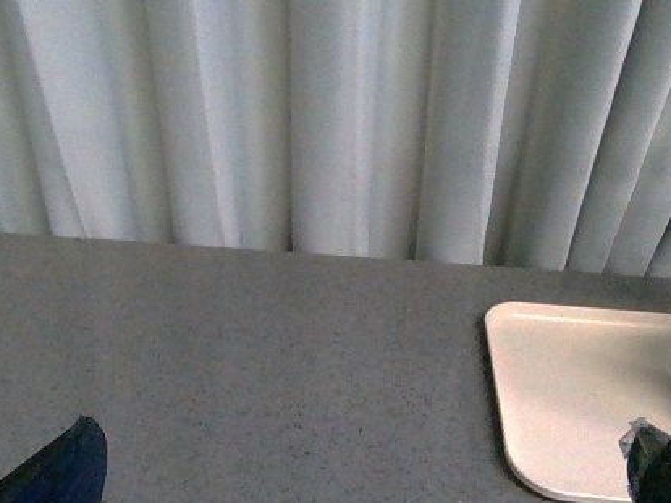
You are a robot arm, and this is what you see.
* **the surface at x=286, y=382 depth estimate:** 49.2 centimeters
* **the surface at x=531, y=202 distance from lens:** 65.9 centimeters
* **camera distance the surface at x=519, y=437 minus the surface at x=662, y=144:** -15.6 centimeters
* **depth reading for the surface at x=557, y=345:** 55.4 centimeters
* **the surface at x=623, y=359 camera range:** 53.7 centimeters
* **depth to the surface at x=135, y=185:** 70.1 centimeters
